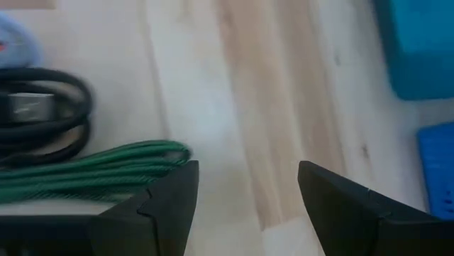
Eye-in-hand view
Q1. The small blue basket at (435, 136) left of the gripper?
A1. no

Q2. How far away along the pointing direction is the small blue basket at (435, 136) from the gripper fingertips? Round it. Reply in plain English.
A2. Still 8 centimeters.

